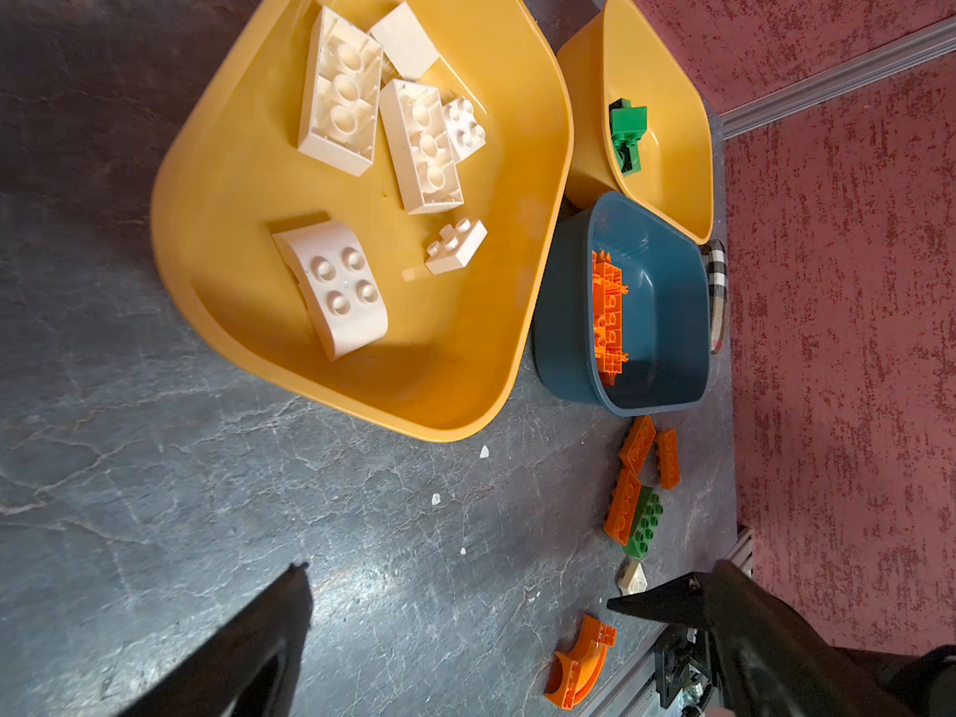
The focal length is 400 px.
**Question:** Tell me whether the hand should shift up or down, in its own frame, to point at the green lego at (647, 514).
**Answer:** It's down.

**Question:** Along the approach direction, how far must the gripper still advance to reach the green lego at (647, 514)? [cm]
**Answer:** Around 25.0 cm to go.

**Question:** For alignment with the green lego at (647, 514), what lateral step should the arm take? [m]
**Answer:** It's 0.148 m to the right.

